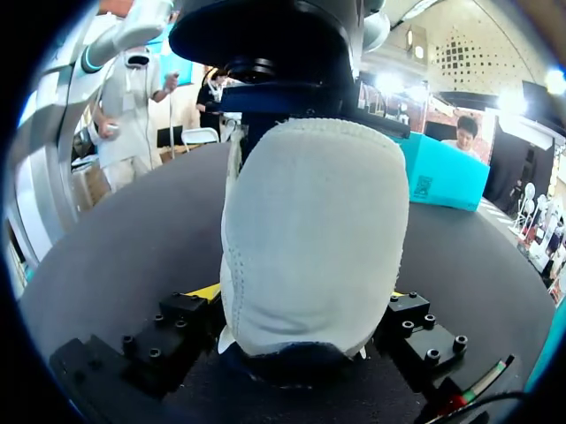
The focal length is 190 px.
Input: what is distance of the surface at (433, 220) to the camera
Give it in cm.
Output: Estimated at 27.2 cm.
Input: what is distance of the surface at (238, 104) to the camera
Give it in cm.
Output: Estimated at 9.5 cm.
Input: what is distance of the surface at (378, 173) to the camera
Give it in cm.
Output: Estimated at 5.5 cm.
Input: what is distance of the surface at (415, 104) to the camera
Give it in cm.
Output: Estimated at 387.4 cm.
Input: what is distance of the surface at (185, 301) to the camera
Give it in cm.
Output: Estimated at 6.6 cm.
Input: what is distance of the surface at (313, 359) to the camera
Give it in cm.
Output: Estimated at 4.5 cm.
